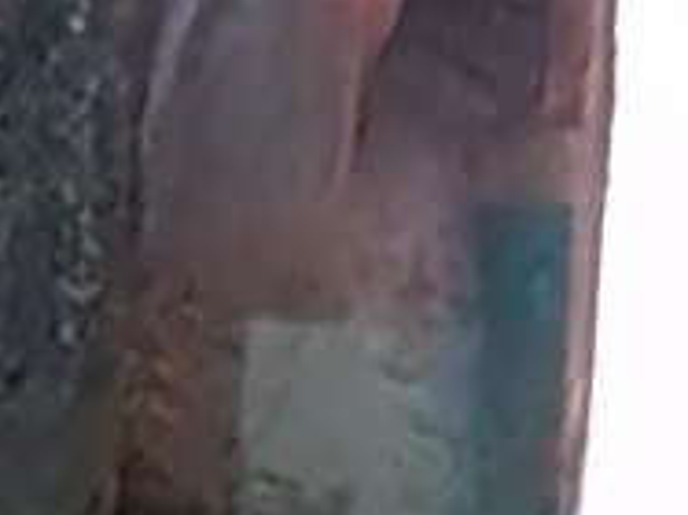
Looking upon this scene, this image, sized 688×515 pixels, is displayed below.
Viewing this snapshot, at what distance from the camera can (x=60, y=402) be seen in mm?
1852

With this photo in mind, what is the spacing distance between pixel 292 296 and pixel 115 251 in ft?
0.708

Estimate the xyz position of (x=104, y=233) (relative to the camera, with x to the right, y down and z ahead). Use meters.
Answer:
(-0.187, -0.020, 1.748)

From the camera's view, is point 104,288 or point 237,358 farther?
point 237,358

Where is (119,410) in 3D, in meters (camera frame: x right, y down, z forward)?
(-0.187, 0.128, 1.884)

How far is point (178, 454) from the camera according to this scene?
6.324 ft

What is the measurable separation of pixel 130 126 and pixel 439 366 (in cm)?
35.9

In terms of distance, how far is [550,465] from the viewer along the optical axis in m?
1.900

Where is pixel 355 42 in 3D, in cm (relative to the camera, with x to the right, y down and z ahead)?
(0.8, -16.1, 163.1)

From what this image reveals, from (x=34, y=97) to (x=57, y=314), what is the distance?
0.644 feet

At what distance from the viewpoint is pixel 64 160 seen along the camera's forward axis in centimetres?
173.7

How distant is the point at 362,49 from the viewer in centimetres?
163.6

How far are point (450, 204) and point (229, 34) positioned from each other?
0.812ft

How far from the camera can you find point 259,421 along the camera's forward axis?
2017 millimetres

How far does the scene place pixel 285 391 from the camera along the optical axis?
1970 millimetres

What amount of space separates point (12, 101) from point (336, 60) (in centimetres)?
25.8

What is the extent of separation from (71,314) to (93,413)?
0.101m

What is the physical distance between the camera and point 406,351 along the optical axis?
1.902 m

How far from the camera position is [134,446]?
1913 millimetres
